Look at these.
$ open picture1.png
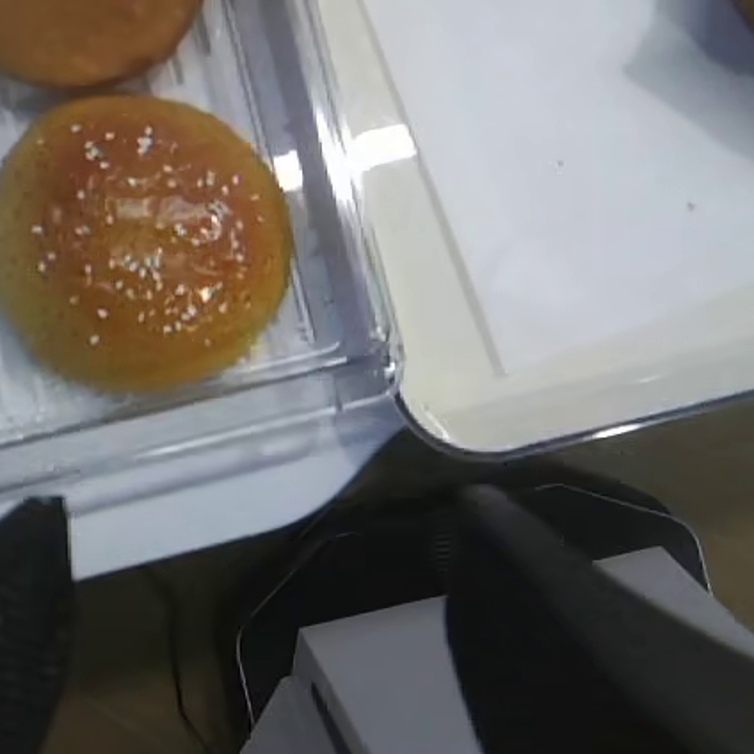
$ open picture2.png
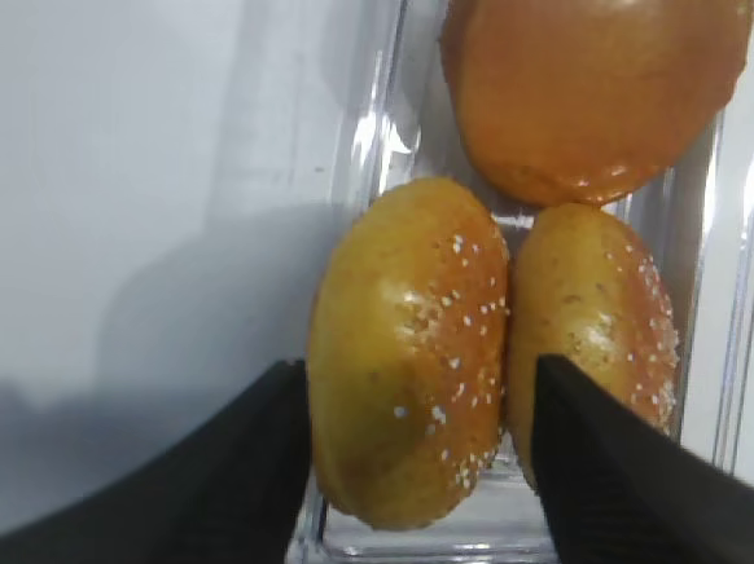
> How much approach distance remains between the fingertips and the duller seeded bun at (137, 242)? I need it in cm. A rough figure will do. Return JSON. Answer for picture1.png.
{"result_cm": 12}
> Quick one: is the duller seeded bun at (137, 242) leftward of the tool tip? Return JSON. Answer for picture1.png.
{"result": true}
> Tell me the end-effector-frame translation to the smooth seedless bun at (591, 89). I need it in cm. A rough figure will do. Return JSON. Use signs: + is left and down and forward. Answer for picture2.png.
{"left_cm": -5, "down_cm": -5, "forward_cm": 10}
